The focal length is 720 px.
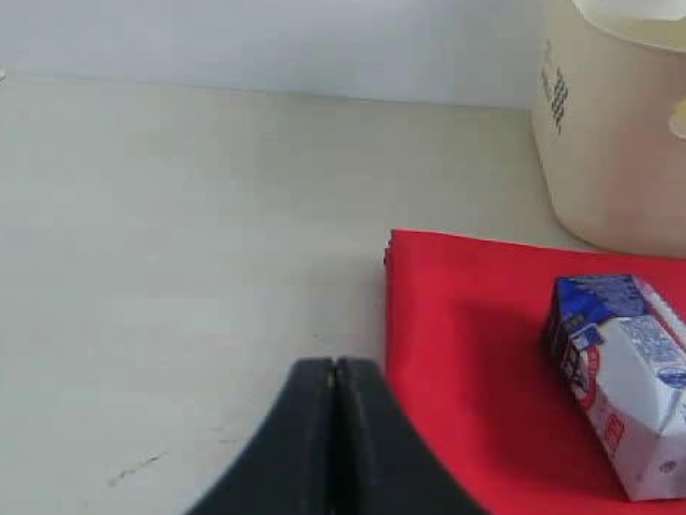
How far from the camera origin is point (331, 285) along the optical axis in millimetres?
449

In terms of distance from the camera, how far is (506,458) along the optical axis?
0.339 metres

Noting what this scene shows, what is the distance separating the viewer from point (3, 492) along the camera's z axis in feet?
1.059

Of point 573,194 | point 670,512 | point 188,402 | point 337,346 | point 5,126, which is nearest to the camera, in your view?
point 670,512

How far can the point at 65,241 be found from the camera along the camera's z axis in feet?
1.551

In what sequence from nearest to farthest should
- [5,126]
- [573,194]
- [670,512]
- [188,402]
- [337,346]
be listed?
1. [670,512]
2. [188,402]
3. [337,346]
4. [573,194]
5. [5,126]

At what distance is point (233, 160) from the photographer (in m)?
0.571

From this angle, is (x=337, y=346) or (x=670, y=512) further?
(x=337, y=346)

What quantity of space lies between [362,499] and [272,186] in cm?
47.2

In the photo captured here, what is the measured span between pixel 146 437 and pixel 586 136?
1.048ft

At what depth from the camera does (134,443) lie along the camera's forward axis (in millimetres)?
346

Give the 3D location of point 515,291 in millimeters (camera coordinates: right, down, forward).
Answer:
(100, 19, 425)

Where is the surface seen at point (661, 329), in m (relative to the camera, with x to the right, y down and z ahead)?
(0.148, 0.033, 0.344)

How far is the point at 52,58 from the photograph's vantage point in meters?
0.676

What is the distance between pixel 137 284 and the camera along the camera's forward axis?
44.1cm

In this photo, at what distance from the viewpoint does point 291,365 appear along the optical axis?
15.46 inches

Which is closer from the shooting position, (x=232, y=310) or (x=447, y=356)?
(x=447, y=356)

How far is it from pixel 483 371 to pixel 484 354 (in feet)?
0.038

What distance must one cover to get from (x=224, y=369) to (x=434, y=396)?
111 mm

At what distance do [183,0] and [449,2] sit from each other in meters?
0.234

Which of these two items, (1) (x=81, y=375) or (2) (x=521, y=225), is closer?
(1) (x=81, y=375)

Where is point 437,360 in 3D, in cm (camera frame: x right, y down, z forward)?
(4.8, 5.3, 37.6)

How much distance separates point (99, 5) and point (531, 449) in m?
0.530
